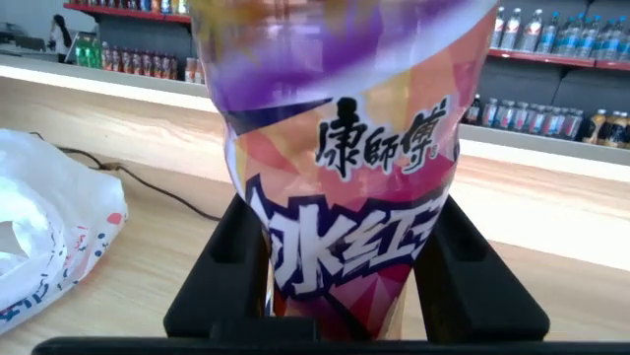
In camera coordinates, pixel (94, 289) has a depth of 12 inches.
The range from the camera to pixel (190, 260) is 14 inches.
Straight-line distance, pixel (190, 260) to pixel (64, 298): 4 inches.
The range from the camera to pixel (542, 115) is 65 inches.
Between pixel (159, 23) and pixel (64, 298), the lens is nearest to pixel (64, 298).
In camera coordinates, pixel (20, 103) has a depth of 25 inches.
